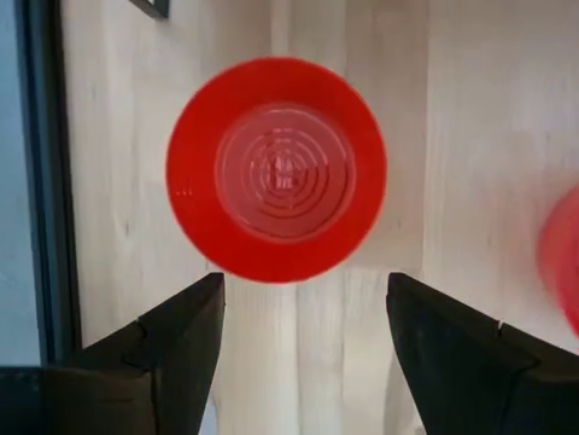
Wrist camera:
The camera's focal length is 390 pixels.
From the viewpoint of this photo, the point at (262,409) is 26.8 cm away.
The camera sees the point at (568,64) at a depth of 22.7 cm.
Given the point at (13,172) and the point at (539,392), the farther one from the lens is the point at (13,172).
